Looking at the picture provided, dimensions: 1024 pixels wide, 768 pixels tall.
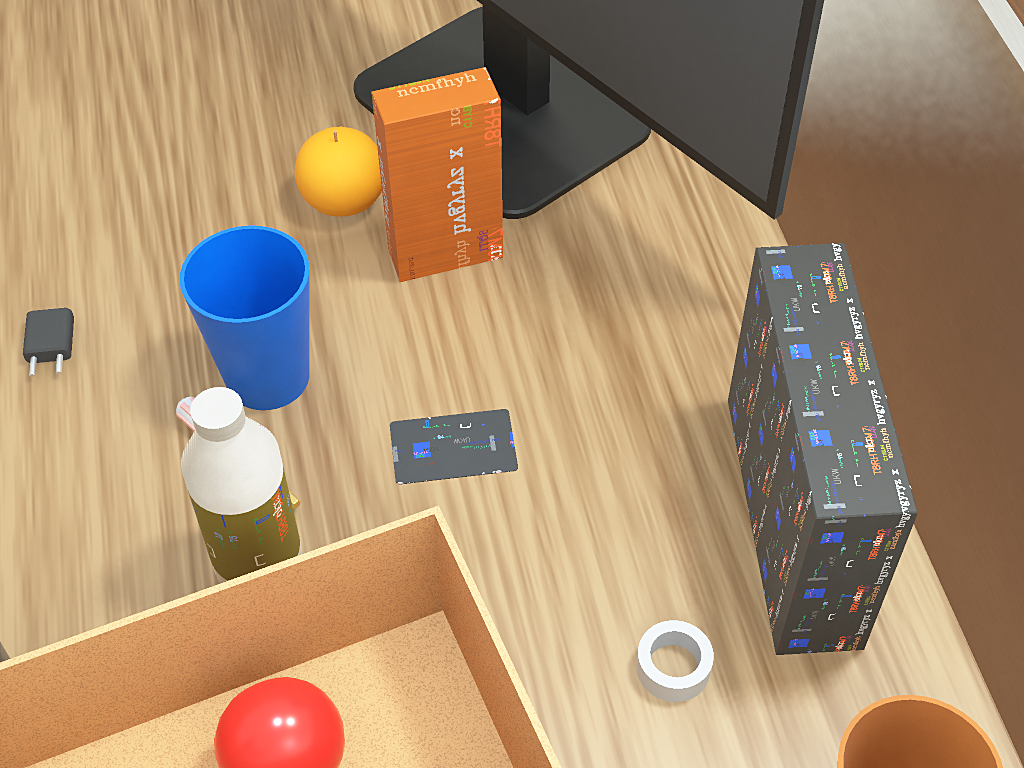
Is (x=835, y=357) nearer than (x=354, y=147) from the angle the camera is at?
Yes

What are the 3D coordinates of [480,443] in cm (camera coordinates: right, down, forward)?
(-2.2, 4.2, 105.0)

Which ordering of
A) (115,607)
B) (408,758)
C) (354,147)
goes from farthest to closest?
(354,147) → (115,607) → (408,758)

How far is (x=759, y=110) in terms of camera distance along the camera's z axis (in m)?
0.985

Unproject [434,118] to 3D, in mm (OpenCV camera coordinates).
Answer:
(-53, -183, 1022)

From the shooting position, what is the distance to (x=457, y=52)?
4.233 ft

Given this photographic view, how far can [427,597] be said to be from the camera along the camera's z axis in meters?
0.946

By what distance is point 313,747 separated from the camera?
2.767 feet

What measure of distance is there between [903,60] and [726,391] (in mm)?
354

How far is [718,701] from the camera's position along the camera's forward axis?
0.930 meters

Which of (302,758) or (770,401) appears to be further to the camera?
(770,401)

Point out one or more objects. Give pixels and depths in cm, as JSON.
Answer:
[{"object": "bottle", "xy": [237, 487], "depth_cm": 88.1}, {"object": "box", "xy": [441, 172], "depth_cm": 106.5}]

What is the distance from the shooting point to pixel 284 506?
0.928 meters

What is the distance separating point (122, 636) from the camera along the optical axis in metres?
0.838

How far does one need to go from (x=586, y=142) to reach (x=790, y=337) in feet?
1.254

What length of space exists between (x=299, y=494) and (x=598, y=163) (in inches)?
14.99

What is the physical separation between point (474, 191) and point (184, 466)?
1.059 feet

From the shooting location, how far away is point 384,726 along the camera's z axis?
0.918 m
